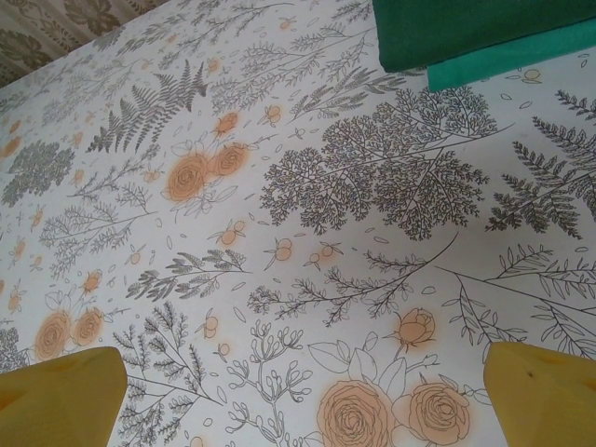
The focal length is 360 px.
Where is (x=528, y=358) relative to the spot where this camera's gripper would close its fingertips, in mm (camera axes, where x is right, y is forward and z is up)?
(48, -15, 6)

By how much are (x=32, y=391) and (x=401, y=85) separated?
9.78 inches

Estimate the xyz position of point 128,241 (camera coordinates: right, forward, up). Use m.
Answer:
(-0.143, 0.301, -0.015)

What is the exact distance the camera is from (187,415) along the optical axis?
21.9 centimetres

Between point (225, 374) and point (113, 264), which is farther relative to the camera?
point (113, 264)

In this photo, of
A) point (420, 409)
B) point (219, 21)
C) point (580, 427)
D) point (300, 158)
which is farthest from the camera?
point (219, 21)

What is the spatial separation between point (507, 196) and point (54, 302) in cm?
35.5

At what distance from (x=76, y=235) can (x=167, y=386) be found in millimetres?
185

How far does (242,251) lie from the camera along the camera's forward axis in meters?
0.249

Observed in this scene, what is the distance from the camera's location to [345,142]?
24.7 cm

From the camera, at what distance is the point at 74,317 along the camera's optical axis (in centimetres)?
29.5

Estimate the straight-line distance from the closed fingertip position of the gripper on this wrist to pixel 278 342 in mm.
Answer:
125

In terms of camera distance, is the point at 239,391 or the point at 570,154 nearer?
the point at 570,154

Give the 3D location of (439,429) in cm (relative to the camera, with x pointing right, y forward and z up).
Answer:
(6.3, 16.4, -9.4)

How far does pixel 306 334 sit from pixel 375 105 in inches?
6.20

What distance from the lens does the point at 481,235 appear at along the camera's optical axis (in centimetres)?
18.8

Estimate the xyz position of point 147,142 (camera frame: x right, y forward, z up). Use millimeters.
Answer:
(-146, 345, 77)

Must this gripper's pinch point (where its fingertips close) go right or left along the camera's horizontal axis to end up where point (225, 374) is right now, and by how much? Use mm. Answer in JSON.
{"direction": "left", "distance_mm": 46}

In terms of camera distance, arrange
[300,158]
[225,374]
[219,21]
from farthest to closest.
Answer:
[219,21], [300,158], [225,374]

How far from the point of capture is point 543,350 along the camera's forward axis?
84mm

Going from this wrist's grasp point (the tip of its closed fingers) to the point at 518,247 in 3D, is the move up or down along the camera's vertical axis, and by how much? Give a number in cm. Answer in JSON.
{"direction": "up", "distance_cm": 2.4}

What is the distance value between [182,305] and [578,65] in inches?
11.13

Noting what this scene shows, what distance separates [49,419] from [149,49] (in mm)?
437

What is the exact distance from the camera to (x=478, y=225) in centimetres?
19.1

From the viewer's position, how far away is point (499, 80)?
0.712 feet

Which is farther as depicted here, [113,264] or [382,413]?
[113,264]

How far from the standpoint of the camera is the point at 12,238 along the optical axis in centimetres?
38.1
